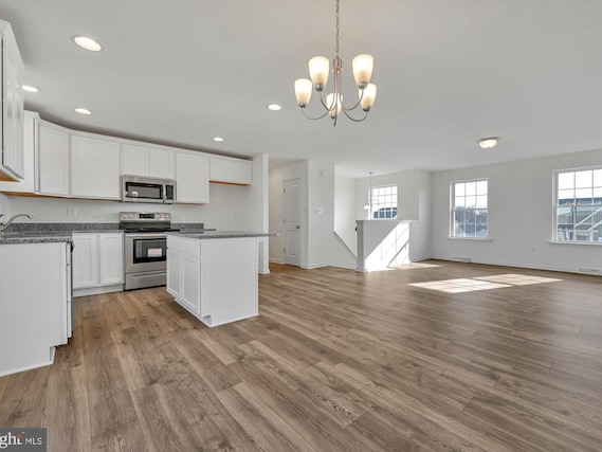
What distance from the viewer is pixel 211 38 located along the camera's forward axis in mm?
2133

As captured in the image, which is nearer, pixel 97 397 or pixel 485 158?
pixel 97 397

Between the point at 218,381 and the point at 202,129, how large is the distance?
11.7 ft

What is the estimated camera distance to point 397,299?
376 cm

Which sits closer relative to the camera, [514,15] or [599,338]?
[514,15]

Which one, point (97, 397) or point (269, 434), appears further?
point (97, 397)

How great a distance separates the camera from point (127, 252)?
4327 mm

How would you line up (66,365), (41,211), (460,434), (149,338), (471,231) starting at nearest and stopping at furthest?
(460,434) → (66,365) → (149,338) → (41,211) → (471,231)

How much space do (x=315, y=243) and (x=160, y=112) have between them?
401cm

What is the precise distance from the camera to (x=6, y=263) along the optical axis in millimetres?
2059

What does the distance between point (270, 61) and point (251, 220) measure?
394 cm

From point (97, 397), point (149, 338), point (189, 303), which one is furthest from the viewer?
point (189, 303)

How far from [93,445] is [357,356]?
65.0 inches

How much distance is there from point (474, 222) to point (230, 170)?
618 centimetres

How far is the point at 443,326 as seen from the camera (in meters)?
2.76

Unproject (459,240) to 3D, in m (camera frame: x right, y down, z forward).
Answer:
(4.29, 0.40, 7.31)

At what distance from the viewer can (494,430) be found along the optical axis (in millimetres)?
1388

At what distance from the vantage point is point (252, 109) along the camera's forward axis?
3458mm

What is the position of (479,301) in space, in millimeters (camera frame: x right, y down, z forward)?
(2403, 1007, 3625)

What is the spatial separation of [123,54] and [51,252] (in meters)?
1.69

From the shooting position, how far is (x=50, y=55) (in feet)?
7.93

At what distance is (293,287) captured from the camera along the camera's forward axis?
4.49 metres

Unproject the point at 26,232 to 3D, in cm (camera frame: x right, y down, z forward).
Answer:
(-378, 9, 402)
